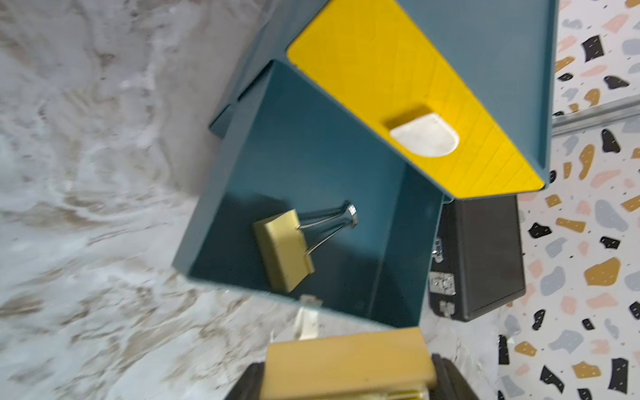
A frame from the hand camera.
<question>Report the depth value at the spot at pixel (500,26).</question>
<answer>17.4 cm.</answer>
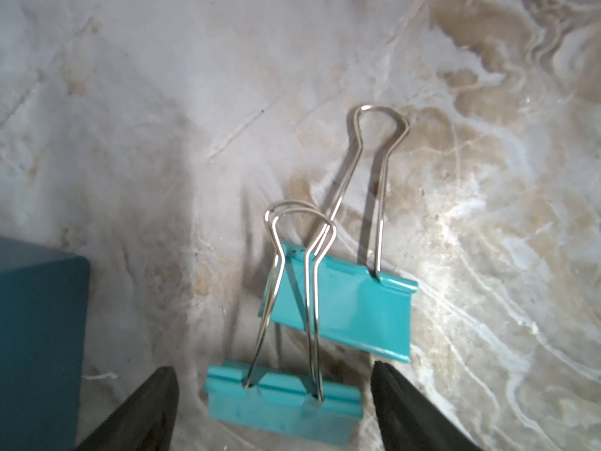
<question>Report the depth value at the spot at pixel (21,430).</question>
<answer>7.3 cm.</answer>
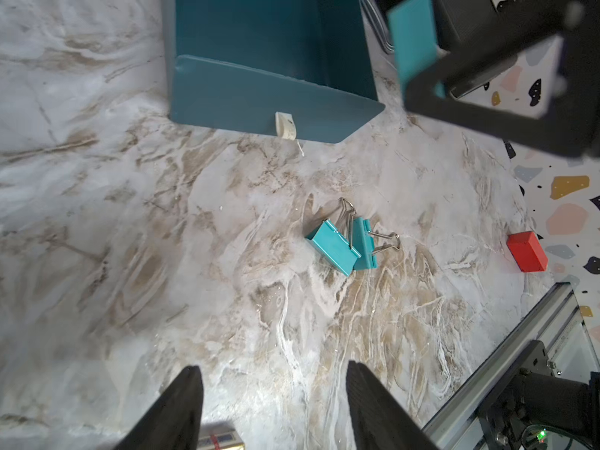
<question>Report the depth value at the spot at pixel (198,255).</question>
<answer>19.0 cm.</answer>
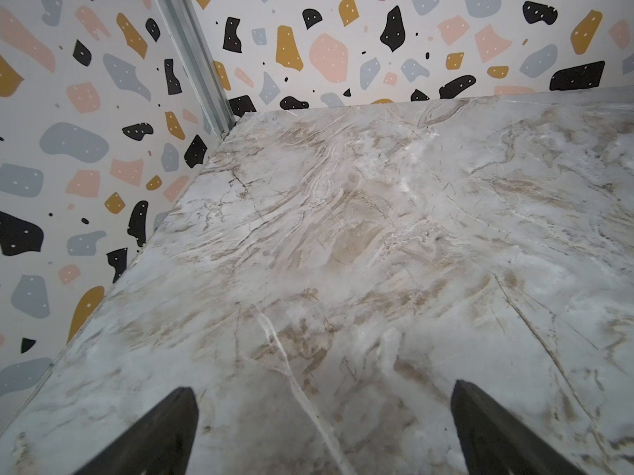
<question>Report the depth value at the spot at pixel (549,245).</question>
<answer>20.4 cm.</answer>
